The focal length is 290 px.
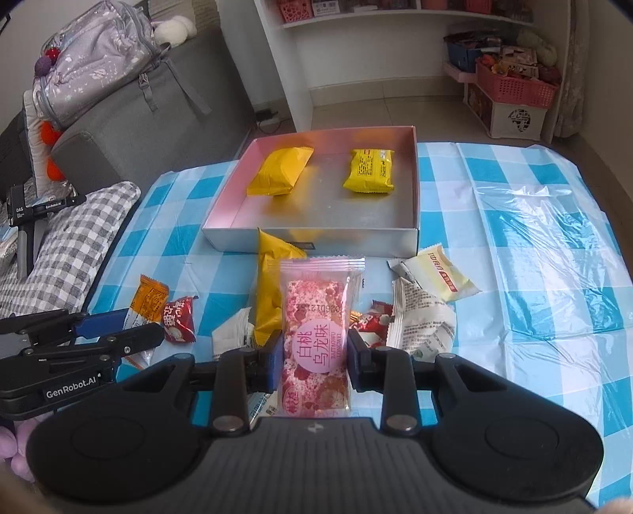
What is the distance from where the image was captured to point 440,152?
38.4 centimetres

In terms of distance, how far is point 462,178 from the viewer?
344 millimetres

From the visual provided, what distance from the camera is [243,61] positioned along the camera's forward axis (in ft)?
3.18

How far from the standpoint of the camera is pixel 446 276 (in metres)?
0.26

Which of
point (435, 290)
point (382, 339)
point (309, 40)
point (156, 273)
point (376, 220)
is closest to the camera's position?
point (382, 339)

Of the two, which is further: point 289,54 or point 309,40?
point 309,40

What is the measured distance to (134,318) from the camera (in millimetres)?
192

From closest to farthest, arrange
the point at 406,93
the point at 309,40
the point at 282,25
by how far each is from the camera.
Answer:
the point at 282,25
the point at 309,40
the point at 406,93

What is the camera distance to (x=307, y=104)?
41.55 inches

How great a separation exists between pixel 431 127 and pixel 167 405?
1.16 m

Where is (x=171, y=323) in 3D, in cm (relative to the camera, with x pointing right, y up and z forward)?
(-15.4, -5.9, 28.8)

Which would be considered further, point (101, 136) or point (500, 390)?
point (101, 136)

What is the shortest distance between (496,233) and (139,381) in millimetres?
345

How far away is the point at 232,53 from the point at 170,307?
3.722 feet

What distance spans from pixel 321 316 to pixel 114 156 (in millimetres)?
585

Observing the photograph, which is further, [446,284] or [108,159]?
[108,159]

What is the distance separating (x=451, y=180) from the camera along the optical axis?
34.7cm

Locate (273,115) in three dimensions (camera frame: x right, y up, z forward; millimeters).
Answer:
(-177, 680, 1167)

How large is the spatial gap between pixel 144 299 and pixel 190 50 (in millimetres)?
857

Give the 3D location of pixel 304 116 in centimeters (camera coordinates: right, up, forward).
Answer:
(-3.6, 57.0, 99.1)

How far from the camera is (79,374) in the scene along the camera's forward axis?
0.351 feet

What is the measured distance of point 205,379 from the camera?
85mm

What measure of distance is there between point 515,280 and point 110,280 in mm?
550
